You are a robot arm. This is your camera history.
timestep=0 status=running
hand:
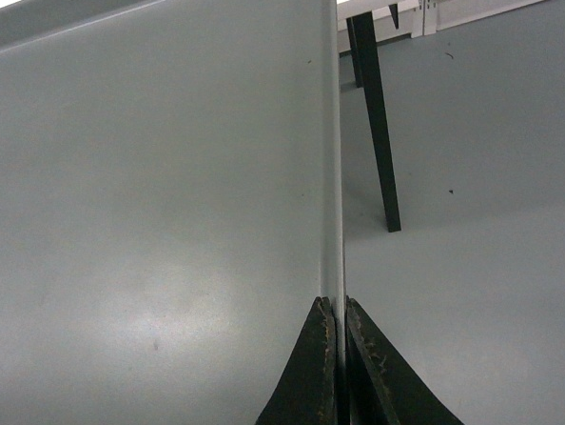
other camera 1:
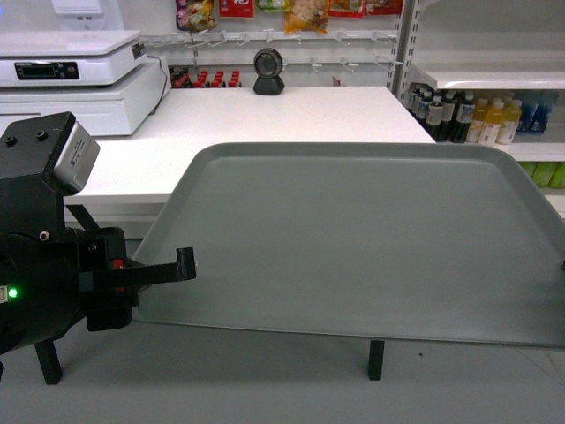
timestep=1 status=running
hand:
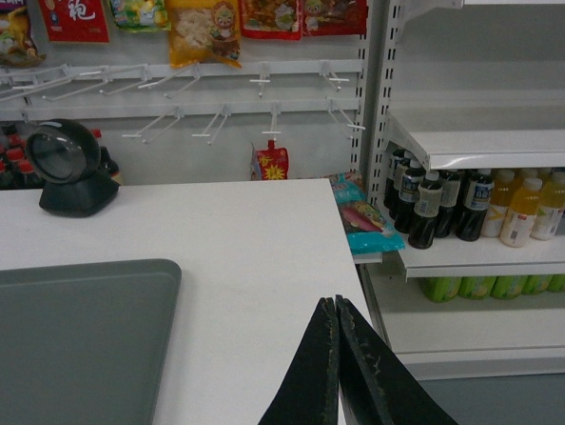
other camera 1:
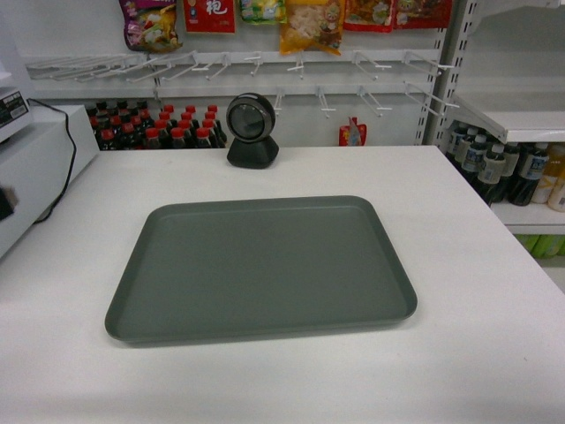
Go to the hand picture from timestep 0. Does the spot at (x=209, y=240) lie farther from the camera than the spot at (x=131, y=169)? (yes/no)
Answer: No
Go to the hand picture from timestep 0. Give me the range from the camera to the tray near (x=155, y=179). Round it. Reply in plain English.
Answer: Looking through the camera, the tray near (x=155, y=179) is about 15 centimetres away.
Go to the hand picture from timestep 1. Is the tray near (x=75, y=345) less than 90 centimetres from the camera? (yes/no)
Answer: Yes
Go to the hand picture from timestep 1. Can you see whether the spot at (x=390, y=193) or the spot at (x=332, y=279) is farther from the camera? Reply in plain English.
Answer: Measured from the camera, the farther of the spot at (x=390, y=193) and the spot at (x=332, y=279) is the spot at (x=390, y=193).
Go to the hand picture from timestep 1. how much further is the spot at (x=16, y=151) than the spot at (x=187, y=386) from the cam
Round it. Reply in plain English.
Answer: Compared with the spot at (x=187, y=386), the spot at (x=16, y=151) is farther from the lens by 55 centimetres.
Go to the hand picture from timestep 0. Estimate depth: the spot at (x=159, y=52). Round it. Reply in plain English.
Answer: The estimated depth of the spot at (x=159, y=52) from the camera is 18 centimetres.
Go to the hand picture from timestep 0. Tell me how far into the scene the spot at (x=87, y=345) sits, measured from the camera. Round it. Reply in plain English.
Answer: The camera depth at the spot at (x=87, y=345) is 13 centimetres.
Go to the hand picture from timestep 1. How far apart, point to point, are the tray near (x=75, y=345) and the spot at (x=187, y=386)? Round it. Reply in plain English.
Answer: Measured in 3D, the distance from the tray near (x=75, y=345) to the spot at (x=187, y=386) is 12 centimetres.
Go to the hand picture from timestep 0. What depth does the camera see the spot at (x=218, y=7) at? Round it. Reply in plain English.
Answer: The camera is separated from the spot at (x=218, y=7) by 18 centimetres.
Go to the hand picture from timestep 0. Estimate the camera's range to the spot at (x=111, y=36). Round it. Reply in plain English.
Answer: Relative to the camera, the spot at (x=111, y=36) sits at a depth of 20 centimetres.
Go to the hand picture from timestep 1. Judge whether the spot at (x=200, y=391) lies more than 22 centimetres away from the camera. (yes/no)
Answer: Yes
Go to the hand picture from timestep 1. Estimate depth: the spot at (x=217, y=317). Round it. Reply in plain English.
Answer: Looking through the camera, the spot at (x=217, y=317) is about 40 centimetres away.
